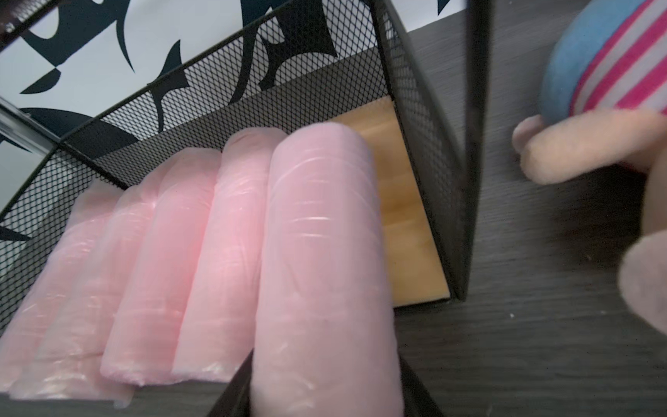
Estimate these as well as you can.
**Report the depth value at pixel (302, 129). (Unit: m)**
0.112 m.

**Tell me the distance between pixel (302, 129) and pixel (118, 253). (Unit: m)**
0.153 m.

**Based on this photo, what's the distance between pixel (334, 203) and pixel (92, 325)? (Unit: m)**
0.162 m.

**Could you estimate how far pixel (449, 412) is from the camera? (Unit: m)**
0.112 m.

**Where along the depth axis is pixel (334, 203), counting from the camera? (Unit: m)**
0.089 m.

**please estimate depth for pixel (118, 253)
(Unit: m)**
0.169 m.

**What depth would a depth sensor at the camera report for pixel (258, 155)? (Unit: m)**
0.160 m.

